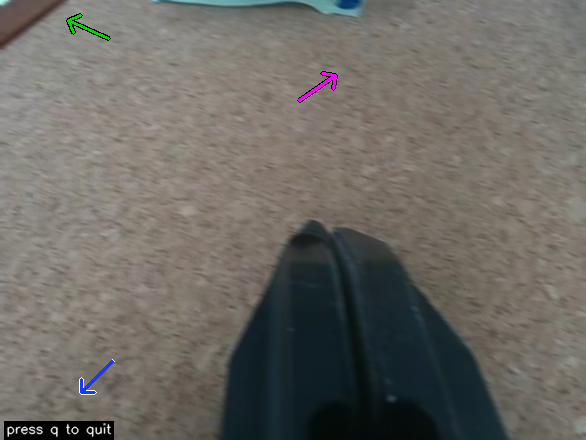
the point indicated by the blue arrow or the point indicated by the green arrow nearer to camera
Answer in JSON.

{"value": "point indicated by the blue arrow"}

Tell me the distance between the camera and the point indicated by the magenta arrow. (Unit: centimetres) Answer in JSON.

{"value_cm": 14.8}

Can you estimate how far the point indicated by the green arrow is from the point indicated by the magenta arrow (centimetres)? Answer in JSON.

{"value_cm": 10.0}

